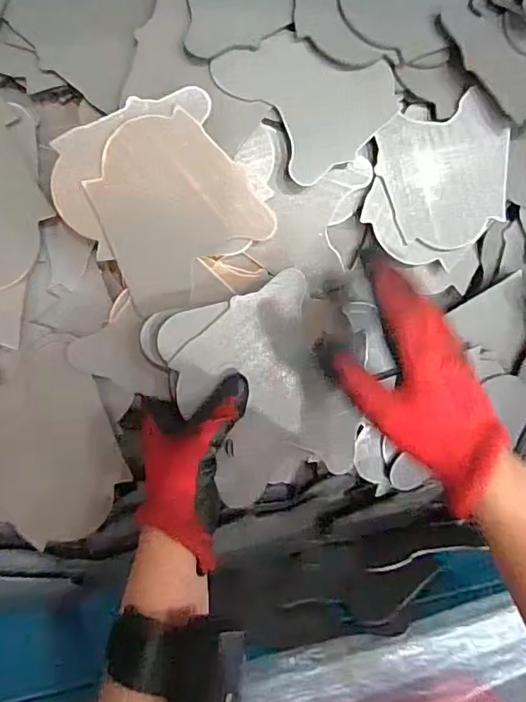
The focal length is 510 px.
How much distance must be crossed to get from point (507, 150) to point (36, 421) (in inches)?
18.58

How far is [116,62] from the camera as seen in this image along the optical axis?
37.2cm

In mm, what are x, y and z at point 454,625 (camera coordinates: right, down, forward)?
(170, 240, 504)

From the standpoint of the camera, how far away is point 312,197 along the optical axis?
1.382 feet

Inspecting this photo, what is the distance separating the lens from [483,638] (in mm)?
502

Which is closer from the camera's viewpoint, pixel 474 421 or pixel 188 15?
pixel 474 421

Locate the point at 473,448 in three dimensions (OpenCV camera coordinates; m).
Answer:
(0.126, 0.056, 0.326)

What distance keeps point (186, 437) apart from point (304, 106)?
0.924 ft

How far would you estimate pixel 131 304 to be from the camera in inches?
15.75

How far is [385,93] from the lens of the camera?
42.4 centimetres

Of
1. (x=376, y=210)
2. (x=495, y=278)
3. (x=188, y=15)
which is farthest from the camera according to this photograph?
(x=495, y=278)

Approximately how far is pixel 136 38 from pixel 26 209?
0.161 meters

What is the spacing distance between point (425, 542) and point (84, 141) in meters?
0.463

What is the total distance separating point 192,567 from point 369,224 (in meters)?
0.302

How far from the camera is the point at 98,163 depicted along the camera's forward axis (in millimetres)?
365

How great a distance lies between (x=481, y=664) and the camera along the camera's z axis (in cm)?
49.8

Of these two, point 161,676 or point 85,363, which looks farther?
point 85,363

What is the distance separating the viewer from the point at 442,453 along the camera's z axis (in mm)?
328

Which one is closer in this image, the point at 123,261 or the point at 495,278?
the point at 123,261

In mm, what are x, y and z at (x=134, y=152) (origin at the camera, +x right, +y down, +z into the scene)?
(-98, -152, 370)

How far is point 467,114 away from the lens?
0.441 meters

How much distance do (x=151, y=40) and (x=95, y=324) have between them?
232 millimetres

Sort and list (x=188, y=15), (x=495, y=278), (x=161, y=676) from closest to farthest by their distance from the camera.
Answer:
(x=161, y=676) → (x=188, y=15) → (x=495, y=278)
